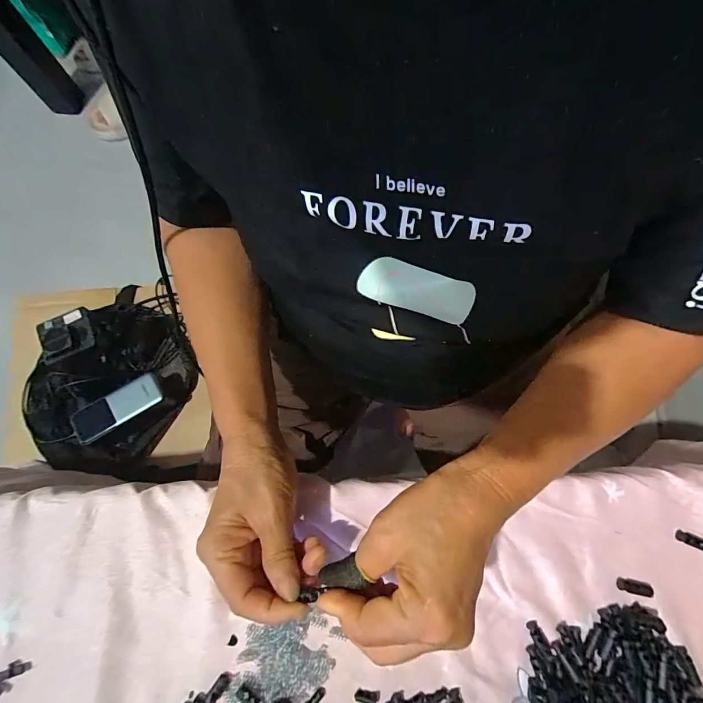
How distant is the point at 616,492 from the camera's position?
305mm

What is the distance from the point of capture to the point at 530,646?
10.87 inches

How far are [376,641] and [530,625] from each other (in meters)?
0.167

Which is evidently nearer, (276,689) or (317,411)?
(276,689)

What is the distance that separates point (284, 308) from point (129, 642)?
0.984 feet

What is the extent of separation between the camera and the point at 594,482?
311 millimetres

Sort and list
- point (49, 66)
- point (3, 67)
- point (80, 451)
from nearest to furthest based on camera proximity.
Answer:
point (80, 451), point (49, 66), point (3, 67)

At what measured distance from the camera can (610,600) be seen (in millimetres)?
283

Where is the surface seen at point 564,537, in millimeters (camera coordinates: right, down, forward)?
(183, 160, 301)

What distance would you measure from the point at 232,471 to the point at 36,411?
47.4 cm

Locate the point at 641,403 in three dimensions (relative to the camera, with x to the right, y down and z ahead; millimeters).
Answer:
(196, 36, 239)

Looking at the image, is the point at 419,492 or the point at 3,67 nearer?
the point at 419,492

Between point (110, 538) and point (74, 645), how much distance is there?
0.079m

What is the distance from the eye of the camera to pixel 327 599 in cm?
22.0

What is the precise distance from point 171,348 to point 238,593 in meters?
0.444

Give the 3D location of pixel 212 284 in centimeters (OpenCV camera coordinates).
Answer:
(-12.3, -5.9, 32.5)

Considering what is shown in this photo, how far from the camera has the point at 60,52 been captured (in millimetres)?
1033

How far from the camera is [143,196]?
206.0 cm

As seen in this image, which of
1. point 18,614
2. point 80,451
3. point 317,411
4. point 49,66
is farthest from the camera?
point 49,66

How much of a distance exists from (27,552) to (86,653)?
9.4 cm

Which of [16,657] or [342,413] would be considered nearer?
[16,657]

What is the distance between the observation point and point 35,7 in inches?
39.22

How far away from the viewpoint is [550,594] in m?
0.288
